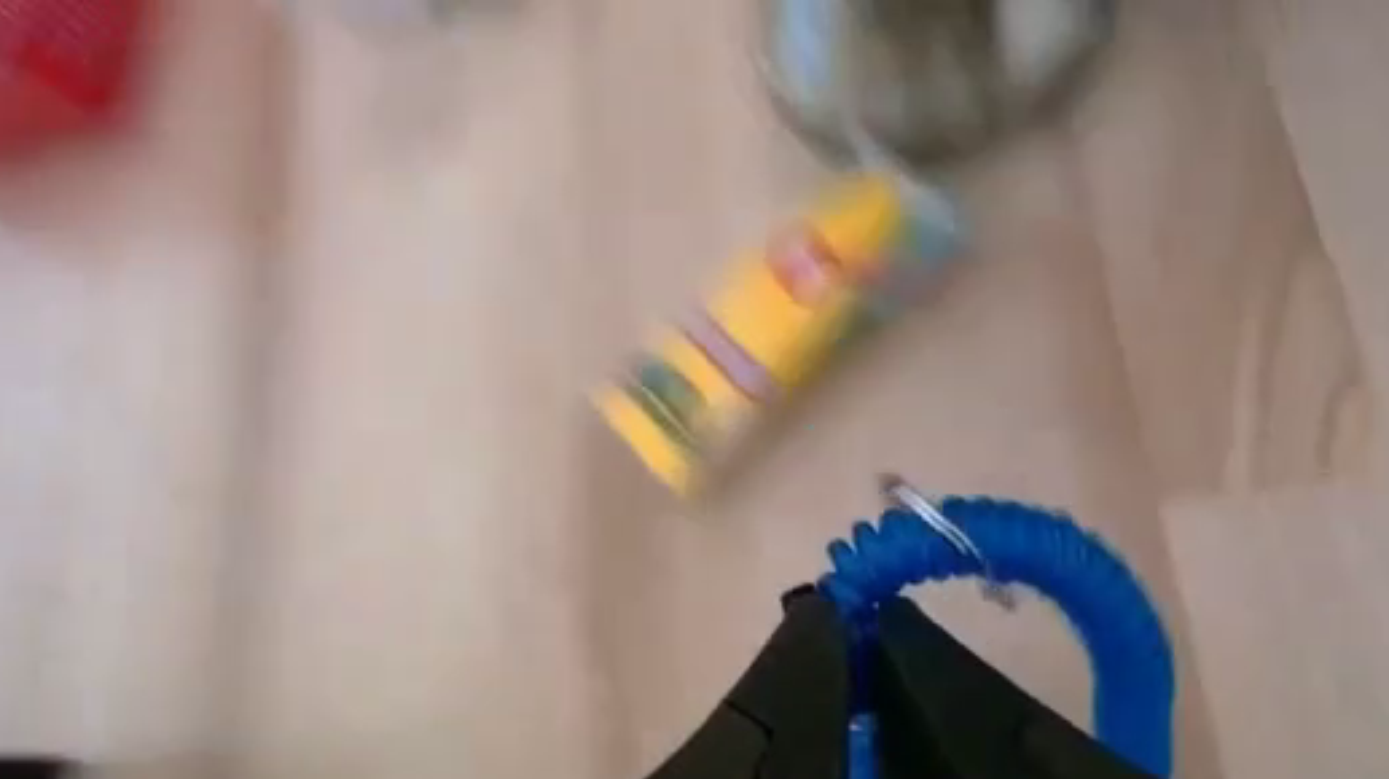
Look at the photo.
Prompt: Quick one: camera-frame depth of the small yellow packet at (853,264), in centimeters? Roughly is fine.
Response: 21 cm

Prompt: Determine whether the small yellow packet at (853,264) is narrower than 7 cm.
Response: yes

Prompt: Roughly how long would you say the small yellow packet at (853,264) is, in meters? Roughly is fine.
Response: 0.09 m

